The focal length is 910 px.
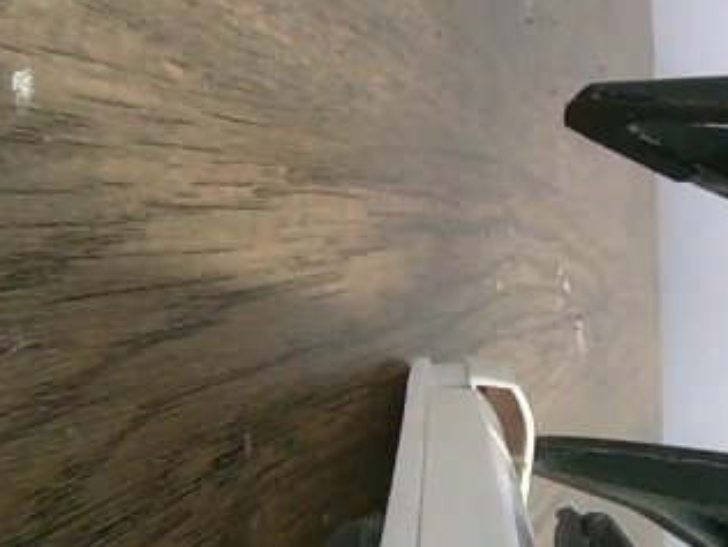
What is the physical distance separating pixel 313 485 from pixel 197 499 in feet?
0.11

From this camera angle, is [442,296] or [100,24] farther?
[442,296]

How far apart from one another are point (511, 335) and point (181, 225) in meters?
0.17

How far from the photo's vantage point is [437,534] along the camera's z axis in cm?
8.3

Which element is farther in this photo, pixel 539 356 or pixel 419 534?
pixel 539 356

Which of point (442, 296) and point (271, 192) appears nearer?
point (271, 192)

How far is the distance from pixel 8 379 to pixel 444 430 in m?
0.06

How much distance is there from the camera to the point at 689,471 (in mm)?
166

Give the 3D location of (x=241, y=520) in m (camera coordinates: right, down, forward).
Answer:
(-0.016, 0.033, 0.125)

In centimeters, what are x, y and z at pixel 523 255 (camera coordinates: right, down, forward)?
(5.1, -0.6, 28.3)

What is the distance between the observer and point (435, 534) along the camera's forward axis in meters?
0.08

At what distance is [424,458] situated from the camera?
4.36 inches

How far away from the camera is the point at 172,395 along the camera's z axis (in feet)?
0.36

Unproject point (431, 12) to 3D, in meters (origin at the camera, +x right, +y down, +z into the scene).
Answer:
(0.015, -0.059, 0.203)

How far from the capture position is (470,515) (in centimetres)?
8.6

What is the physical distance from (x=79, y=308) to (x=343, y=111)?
74 millimetres

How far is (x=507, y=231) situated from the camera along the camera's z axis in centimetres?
26.4

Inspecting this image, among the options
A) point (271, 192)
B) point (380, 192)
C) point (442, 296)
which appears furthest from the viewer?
point (442, 296)

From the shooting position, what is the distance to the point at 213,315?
119mm

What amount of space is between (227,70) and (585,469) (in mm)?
103

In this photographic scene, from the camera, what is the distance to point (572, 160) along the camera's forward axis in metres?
0.37

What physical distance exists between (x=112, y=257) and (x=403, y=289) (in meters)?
0.09

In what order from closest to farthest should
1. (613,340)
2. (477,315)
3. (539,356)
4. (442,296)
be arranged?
(442,296) < (477,315) < (539,356) < (613,340)
